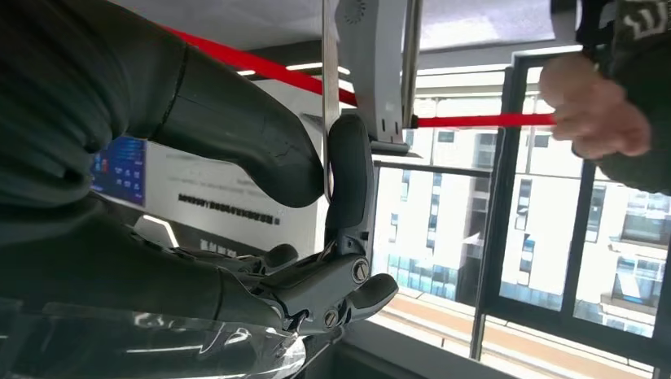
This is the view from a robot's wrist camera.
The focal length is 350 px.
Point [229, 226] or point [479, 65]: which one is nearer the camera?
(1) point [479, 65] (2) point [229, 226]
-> 1
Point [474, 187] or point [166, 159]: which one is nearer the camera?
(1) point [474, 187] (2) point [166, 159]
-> 1
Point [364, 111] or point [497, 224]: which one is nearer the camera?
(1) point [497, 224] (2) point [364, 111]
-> 2
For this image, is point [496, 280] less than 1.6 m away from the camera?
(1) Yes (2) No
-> 2
